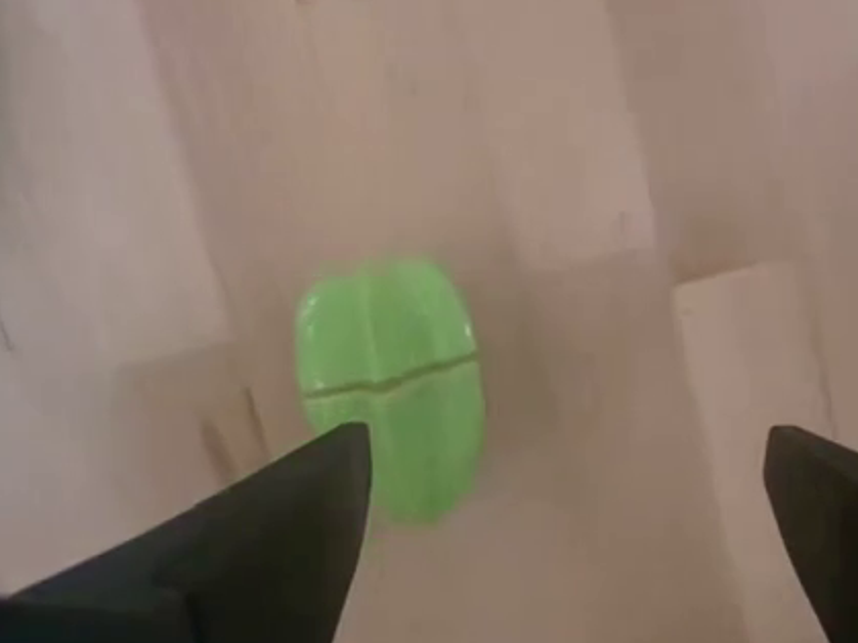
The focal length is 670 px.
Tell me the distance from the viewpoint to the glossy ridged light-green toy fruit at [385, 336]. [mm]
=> approximately 183 mm
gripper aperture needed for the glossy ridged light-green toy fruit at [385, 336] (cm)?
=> approximately 5 cm
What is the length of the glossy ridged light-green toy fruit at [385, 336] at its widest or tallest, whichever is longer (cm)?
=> approximately 7 cm
